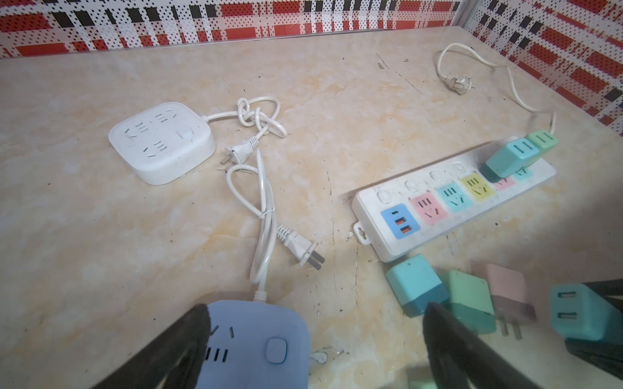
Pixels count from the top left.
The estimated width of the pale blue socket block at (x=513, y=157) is 3.2cm.
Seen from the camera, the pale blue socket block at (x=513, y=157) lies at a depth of 25.7cm.
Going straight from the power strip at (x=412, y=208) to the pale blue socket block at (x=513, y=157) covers 13.4cm.
